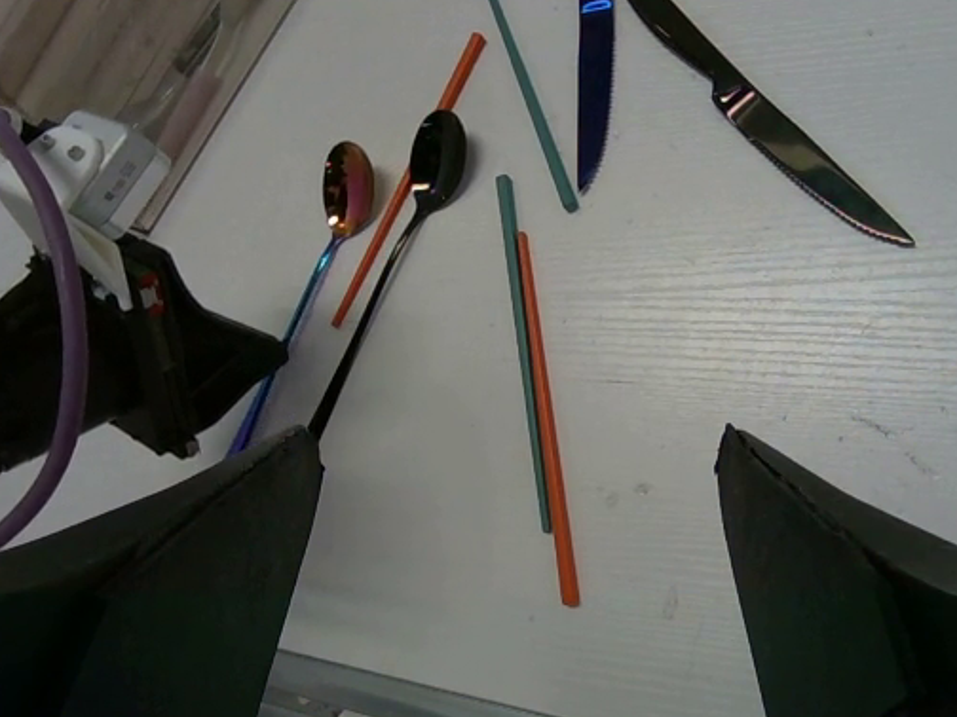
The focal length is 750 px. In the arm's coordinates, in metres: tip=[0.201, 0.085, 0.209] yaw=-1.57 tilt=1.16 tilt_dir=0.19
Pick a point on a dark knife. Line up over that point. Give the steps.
Dark knife: pixel (766, 128)
Going straight down, the gripper lands at: (718, 497)
Gap right in the picture ≈ 0.031 m
Gap up in the picture ≈ 0.167 m
Picture right, in the arm's axes = (cos(yaw), sin(yaw)) = (cos(-1.57), sin(-1.57)) = (0.001, -1.000)
Picture up, in the arm's axes = (-sin(yaw), cos(yaw)) = (1.000, 0.001)
Move = gap right · picture right + gap up · picture up = 0.031 · (0.001, -1.000) + 0.167 · (1.000, 0.001) = (0.167, -0.031) m
Target = tip + move = (0.201, 0.085) + (0.167, -0.031) = (0.368, 0.054) m
Distance to move = √(0.167² + (-0.031)²) = 0.170 m
Already lined up (within 0.02 m)? 0.170 ≥ 0.02, so no
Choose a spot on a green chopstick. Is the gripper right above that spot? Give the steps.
Green chopstick: pixel (562, 184)
Going straight down, the gripper lands at: (718, 497)
Gap right in the picture ≈ -0.071 m
Gap up in the picture ≈ 0.159 m
Picture right, in the arm's axes = (cos(yaw), sin(yaw)) = (cos(-1.57), sin(-1.57)) = (0.001, -1.000)
Picture up, in the arm's axes = (-sin(yaw), cos(yaw)) = (1.000, 0.001)
Move = gap right · picture right + gap up · picture up = -0.071 · (0.001, -1.000) + 0.159 · (1.000, 0.001) = (0.159, 0.071) m
Target = tip + move = (0.201, 0.085) + (0.159, 0.071) = (0.360, 0.156) m
Distance to move = √(0.159² + 0.071²) = 0.174 m
Lined up (within 0.02 m)? 0.174 ≥ 0.02, so no
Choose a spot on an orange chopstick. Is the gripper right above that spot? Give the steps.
Orange chopstick: pixel (475, 46)
Going straight down, the gripper lands at: (718, 497)
Gap right in the picture ≈ -0.123 m
Gap up in the picture ≈ 0.254 m
Picture right, in the arm's axes = (cos(yaw), sin(yaw)) = (cos(-1.57), sin(-1.57)) = (0.001, -1.000)
Picture up, in the arm's axes = (-sin(yaw), cos(yaw)) = (1.000, 0.001)
Move = gap right · picture right + gap up · picture up = -0.123 · (0.001, -1.000) + 0.254 · (1.000, 0.001) = (0.254, 0.123) m
Target = tip + move = (0.201, 0.085) + (0.254, 0.123) = (0.455, 0.208) m
Distance to move = √(0.254² + 0.123²) = 0.282 m
Lined up (within 0.02 m)? 0.282 ≥ 0.02, so no
